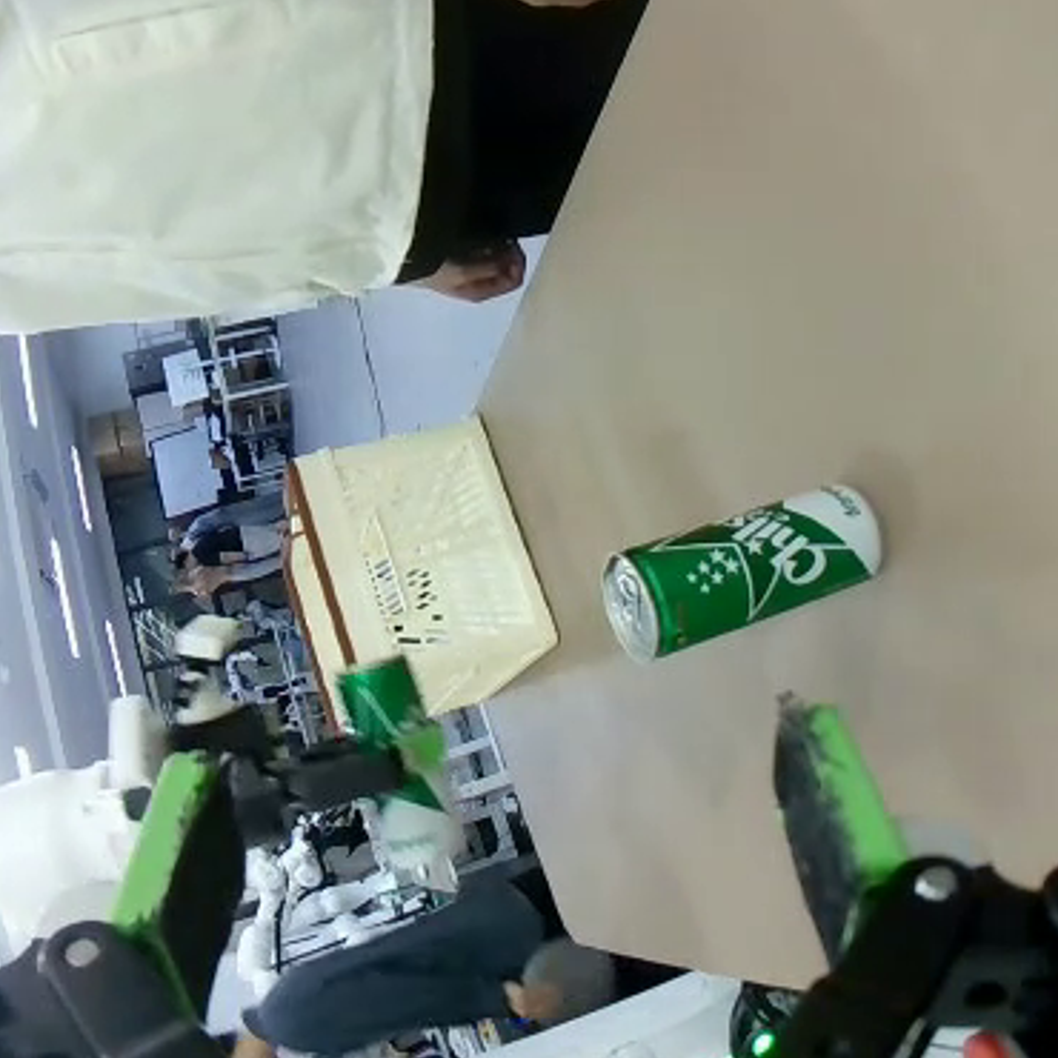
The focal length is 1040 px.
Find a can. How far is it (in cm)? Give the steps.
Position in the image: (679, 590)
Edge pixels: (727, 518), (758, 619)
Apparent span = sqrt((758 - 727)^2 + (619 - 518)^2) = 106 px
Physical span ≈ 4.9 cm
Distance from the camera = focal length * physical span / apparent span = 1040 * 4.9 / 106 = 48.1 cm
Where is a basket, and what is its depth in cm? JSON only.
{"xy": [413, 567], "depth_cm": 98.0}
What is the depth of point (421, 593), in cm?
97.3
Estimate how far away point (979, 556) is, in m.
0.432
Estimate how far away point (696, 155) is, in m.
0.571
